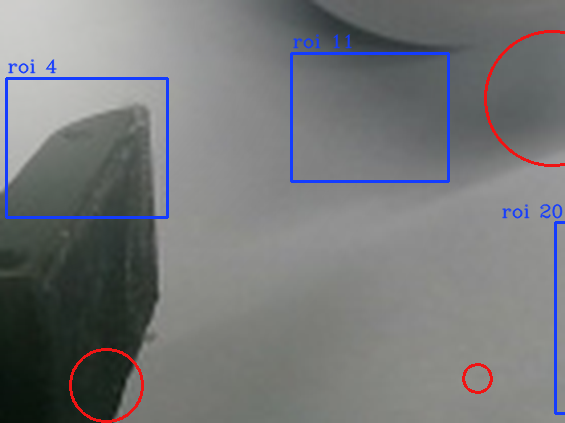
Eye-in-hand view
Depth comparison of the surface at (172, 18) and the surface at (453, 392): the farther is the surface at (172, 18).
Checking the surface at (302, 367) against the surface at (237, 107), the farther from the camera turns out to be the surface at (237, 107).
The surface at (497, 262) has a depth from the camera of 149 mm.
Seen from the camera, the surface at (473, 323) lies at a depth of 143 mm.
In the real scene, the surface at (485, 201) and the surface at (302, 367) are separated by 44 mm, point to point.
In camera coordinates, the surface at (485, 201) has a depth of 154 mm.
